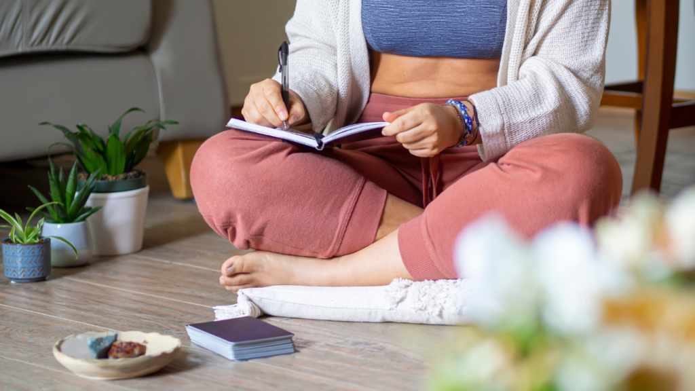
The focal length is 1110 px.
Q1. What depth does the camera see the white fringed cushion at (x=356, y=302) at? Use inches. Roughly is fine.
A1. The depth is 60 inches.

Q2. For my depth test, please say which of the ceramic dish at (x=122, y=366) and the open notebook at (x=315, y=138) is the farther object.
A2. The open notebook is the farther one.

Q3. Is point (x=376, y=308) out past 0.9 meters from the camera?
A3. Yes.

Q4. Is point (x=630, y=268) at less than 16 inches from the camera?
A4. No.

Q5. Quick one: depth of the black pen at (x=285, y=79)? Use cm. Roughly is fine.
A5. That's 157 centimeters.

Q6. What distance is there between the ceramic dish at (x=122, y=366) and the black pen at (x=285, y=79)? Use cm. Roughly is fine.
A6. About 48 centimeters apart.

